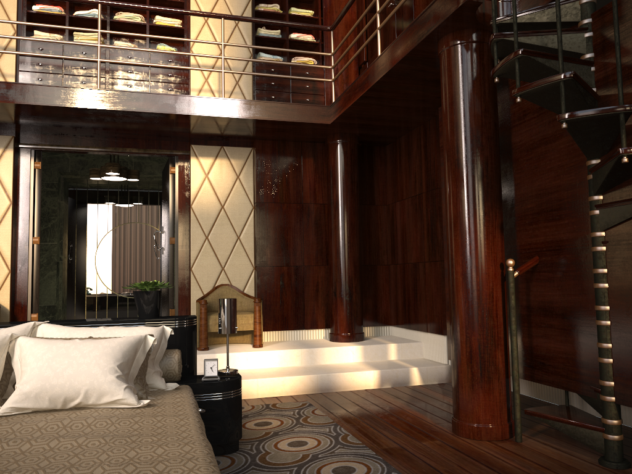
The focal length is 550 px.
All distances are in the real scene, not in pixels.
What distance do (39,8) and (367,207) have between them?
11.8ft

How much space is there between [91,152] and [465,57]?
11.6 feet

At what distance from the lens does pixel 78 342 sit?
2135 millimetres

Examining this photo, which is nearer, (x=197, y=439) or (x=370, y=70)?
(x=197, y=439)

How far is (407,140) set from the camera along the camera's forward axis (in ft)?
16.8

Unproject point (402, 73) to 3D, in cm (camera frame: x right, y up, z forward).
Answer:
(58, 109, 364)

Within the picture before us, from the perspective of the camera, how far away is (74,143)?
16.4ft

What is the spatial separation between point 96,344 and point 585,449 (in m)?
2.31

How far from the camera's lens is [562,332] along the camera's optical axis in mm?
2733

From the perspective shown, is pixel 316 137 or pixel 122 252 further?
pixel 122 252

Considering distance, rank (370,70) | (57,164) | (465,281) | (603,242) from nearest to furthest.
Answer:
(603,242) < (465,281) < (370,70) < (57,164)

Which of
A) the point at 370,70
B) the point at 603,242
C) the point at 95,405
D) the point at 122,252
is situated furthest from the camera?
the point at 122,252

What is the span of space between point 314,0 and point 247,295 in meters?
3.29

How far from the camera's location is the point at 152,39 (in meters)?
5.51

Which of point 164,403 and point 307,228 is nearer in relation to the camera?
point 164,403

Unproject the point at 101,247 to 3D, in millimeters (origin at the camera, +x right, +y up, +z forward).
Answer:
(-2613, -132, 6669)

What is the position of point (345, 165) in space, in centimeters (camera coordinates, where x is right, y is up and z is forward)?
(28, 66, 509)

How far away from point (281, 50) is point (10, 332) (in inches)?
129

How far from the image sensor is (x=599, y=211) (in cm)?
249

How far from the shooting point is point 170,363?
2.64 metres

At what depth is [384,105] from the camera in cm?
431

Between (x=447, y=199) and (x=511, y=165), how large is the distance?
435 mm

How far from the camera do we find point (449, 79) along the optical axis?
306 centimetres
